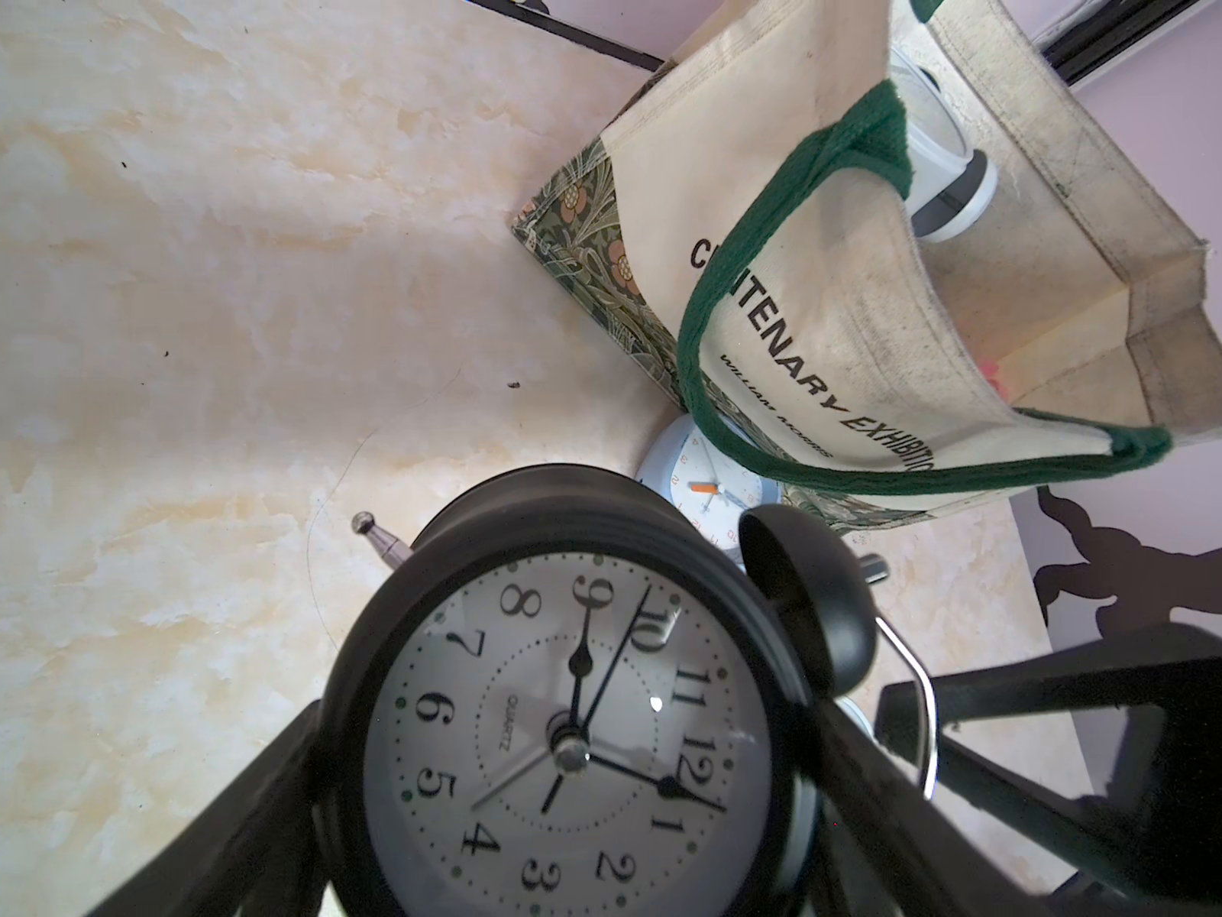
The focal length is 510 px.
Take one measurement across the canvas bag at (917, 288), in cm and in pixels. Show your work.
Physical size ≈ 24.5 cm
Endpoints: (686, 45), (1096, 476)
Size in pixels = sqrt((1096 - 686)^2 + (476 - 45)^2) = 595 px
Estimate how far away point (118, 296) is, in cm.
24.8
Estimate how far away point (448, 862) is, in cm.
7.5
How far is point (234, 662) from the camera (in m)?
0.234
